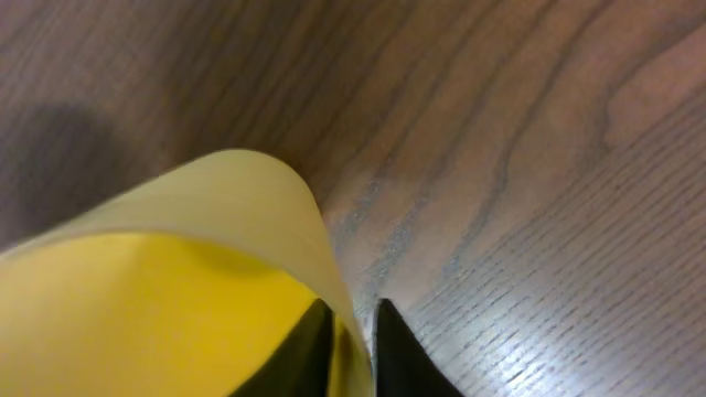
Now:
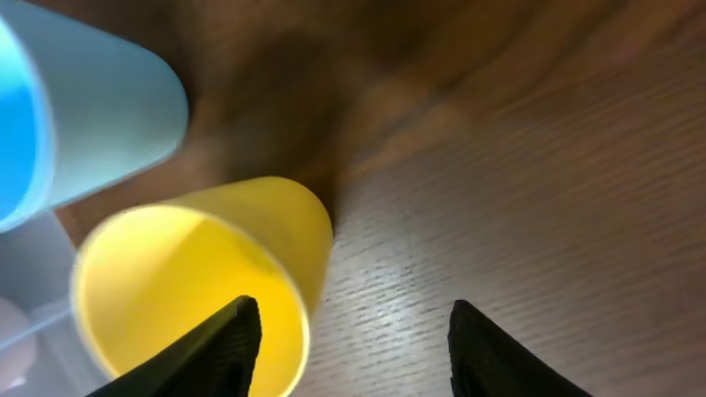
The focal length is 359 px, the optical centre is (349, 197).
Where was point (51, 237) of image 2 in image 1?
out of view
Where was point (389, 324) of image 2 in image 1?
out of view
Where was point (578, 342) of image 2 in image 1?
out of view
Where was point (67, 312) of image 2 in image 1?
out of view
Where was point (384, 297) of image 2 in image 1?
out of view
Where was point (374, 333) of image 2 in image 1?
out of view
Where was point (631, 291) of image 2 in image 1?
out of view
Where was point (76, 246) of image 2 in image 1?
out of view
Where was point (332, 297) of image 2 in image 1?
out of view
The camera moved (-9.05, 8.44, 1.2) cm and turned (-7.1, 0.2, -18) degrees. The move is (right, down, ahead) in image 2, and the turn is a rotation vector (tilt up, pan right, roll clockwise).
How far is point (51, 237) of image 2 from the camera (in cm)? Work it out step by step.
Match in image 1: out of view, so can't triangulate
Estimated depth ~ 21.2 cm
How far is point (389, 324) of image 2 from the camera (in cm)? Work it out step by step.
Match in image 1: out of view, so can't triangulate
Estimated depth ~ 18.9 cm
